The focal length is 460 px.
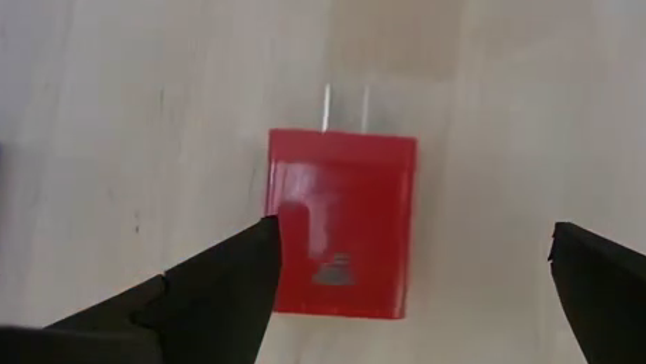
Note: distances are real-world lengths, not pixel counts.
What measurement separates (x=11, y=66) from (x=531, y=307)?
211mm

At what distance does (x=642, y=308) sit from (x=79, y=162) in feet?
0.59

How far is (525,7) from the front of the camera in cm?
16.2

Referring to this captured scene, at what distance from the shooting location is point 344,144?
0.14 m

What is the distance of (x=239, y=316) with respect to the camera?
0.280 ft

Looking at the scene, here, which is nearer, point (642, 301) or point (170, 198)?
point (642, 301)

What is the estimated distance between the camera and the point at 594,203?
159mm

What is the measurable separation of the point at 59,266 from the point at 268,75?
10.2 cm

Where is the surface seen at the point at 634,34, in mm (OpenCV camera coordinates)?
(118, -56, 158)

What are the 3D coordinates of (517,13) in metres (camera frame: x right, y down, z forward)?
(0.074, -0.064, 0.163)

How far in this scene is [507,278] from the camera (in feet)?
0.53

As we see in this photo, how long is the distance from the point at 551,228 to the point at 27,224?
0.19m

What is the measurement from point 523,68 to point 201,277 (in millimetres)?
140

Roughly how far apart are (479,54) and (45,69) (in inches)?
6.38

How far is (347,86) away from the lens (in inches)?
6.61

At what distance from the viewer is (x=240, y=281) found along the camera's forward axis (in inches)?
3.34

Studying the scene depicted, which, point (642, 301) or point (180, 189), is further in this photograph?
point (180, 189)

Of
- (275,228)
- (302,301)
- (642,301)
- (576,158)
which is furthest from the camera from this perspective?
(576,158)

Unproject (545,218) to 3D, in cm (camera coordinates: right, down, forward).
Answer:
(8.2, 1.4, 16.0)

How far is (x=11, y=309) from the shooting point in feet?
0.58

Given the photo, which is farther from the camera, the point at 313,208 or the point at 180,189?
the point at 180,189

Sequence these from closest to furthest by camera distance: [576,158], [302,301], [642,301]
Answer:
[642,301] → [302,301] → [576,158]

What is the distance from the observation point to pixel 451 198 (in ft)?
0.54
